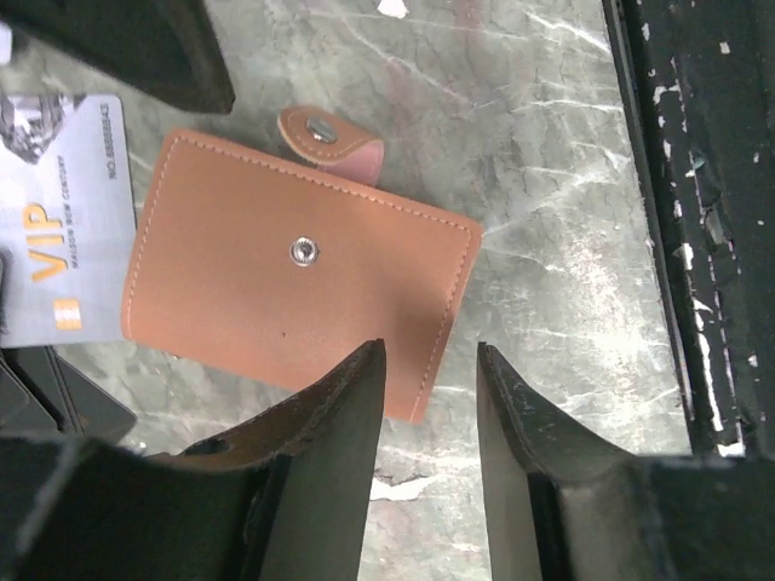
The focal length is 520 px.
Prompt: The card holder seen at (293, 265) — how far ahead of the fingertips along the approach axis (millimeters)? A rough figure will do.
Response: Approx. 33 millimetres.

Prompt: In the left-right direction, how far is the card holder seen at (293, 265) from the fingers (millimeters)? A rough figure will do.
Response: 46 millimetres to the left, more or less.

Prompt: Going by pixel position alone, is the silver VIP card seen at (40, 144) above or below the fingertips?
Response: In the frame, the silver VIP card seen at (40, 144) is above the fingertips.

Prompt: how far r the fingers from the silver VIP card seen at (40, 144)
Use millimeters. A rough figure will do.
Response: 154 millimetres away.

